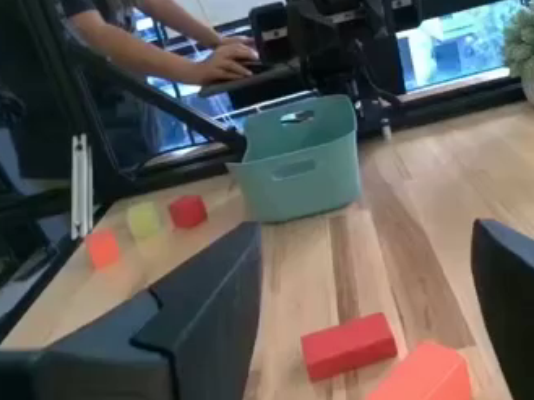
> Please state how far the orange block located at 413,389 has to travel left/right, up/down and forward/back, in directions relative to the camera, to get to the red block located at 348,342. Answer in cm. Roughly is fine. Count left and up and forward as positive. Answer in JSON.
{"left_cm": 3, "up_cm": 0, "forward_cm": 7}
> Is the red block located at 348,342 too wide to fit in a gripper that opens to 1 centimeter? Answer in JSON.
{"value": true}
